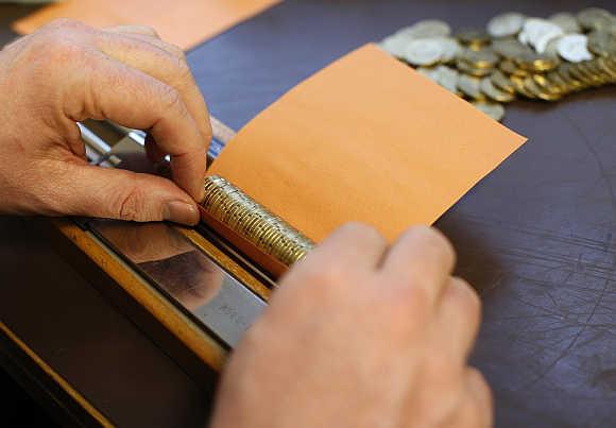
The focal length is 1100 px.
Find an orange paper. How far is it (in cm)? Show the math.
Location: (364, 149)
Opposite edges: (214, 164), (524, 138)
Size in the image = sqrt((524 - 214)^2 + (164 - 138)^2) = 311 px
Physical size ≈ 14.0 cm
Distance from the camera = focal length * physical size / size in the image = 1100 * 14.0 / 311 = 49.5 cm
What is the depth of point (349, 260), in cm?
39.6
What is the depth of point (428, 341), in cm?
39.1
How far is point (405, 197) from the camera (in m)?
0.475
